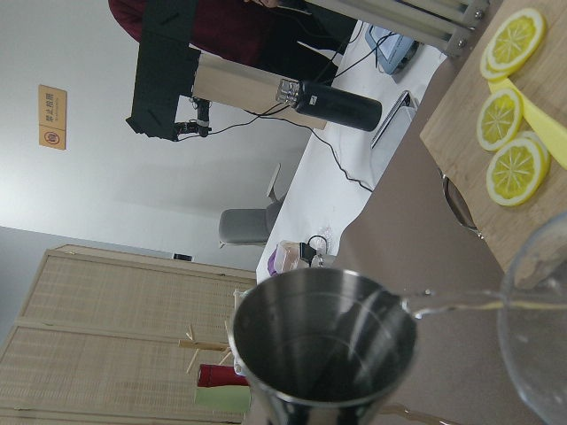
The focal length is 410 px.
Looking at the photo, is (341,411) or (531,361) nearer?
(531,361)

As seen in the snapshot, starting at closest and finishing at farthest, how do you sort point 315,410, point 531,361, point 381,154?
1. point 531,361
2. point 315,410
3. point 381,154

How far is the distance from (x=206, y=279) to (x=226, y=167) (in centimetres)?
83.0

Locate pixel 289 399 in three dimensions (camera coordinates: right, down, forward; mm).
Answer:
(2, 67, 149)

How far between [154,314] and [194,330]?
0.207 m

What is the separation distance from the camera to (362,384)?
19.1 centimetres

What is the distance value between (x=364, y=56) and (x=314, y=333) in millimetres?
969

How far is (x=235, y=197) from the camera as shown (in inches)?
113.53

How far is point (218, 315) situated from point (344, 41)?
4.776 feet

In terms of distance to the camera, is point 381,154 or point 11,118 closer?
point 381,154

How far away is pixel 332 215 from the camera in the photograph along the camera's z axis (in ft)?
3.447

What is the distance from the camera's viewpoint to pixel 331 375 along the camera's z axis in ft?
0.671

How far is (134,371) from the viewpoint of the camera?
1760 mm

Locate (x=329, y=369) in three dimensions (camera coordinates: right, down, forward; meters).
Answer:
(0.023, 0.077, 0.206)

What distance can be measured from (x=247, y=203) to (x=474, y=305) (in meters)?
2.572

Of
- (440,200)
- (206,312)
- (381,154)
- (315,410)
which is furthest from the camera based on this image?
(206,312)

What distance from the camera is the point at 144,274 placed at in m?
2.145

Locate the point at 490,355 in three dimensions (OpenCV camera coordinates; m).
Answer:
(0.186, 0.127, 0.370)

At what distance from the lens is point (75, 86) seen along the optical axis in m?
2.355

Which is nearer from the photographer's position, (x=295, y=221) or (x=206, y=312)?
(x=295, y=221)

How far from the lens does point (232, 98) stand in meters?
1.148

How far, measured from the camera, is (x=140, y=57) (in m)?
1.050

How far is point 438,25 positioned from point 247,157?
7.536ft
